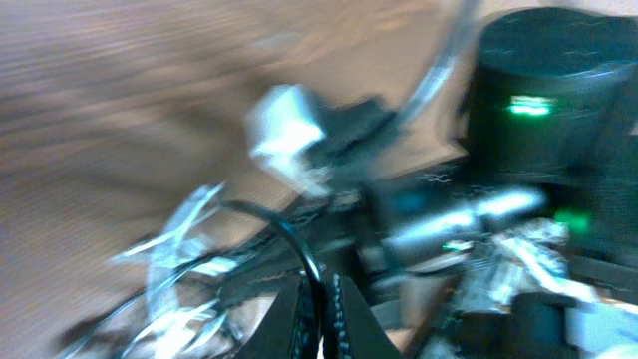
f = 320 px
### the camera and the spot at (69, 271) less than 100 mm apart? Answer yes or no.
No.

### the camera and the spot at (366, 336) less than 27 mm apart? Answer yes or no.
No.

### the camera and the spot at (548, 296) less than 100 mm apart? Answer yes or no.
No.

